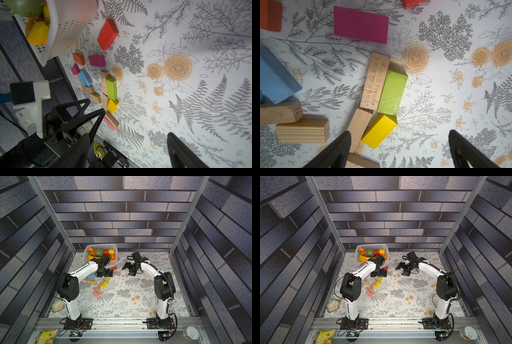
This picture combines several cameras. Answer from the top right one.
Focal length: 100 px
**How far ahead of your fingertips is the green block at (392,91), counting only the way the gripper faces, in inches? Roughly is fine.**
2in

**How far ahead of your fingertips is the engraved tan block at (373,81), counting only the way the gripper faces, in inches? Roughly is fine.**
2in

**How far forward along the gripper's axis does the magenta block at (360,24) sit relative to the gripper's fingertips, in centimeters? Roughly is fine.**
7cm

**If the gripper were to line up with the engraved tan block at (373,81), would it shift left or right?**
left

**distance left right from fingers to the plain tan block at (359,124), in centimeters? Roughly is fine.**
left by 6cm

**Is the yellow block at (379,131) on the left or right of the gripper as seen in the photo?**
left

